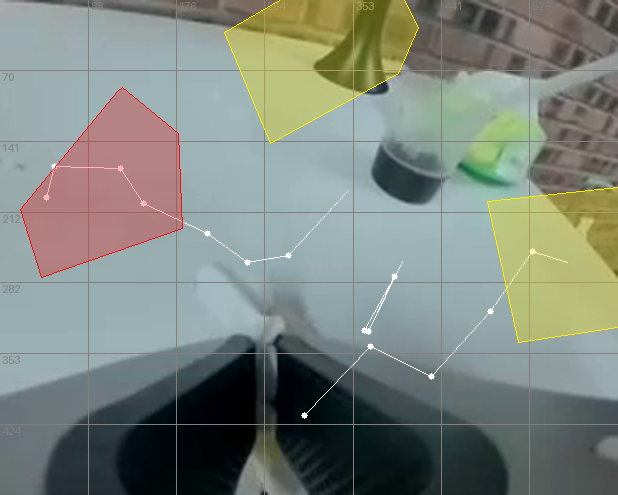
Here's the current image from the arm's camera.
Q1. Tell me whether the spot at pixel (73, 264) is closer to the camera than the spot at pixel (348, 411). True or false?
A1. false

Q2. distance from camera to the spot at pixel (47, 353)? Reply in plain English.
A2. Depth: 118 mm.

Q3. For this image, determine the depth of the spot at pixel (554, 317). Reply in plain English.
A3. Around 216 mm.

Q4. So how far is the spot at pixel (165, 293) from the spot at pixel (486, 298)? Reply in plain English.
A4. Just about 175 mm.

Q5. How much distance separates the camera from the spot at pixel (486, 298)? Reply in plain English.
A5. It's 211 mm away.

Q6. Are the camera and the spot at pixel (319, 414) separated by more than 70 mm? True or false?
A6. true

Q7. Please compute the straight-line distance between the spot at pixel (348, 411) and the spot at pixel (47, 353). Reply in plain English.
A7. It comes to 110 mm.

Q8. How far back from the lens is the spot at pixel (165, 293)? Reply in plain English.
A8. Around 152 mm.

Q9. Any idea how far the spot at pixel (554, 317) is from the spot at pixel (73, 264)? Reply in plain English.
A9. Somewhere around 268 mm.

